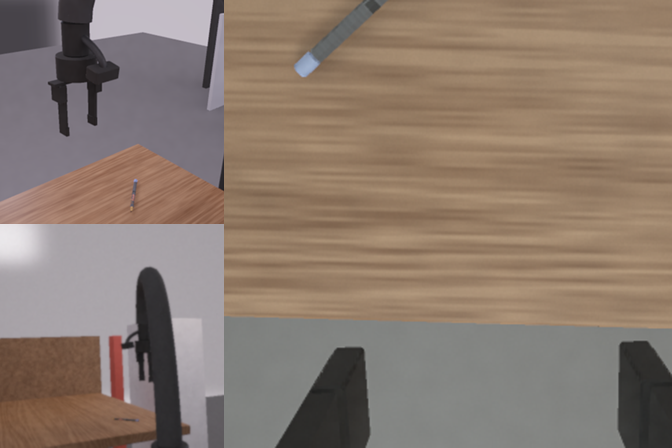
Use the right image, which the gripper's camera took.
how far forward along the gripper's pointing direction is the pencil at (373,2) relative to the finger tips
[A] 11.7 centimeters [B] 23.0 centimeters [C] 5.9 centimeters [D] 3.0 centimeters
[A]
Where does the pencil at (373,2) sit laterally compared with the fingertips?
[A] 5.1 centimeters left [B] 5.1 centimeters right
[A]
